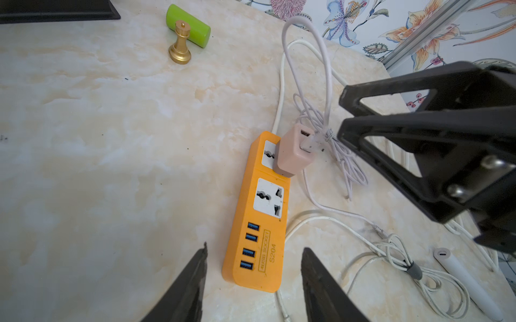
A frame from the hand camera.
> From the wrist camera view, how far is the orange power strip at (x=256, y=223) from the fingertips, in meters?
The gap is 0.081 m.
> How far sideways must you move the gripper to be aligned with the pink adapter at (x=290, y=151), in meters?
That's 0.035 m right.
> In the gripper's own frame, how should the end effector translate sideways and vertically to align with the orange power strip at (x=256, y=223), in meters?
It's 0.001 m right and 0.045 m down.
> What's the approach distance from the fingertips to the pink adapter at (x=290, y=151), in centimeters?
Still 10.2 cm.
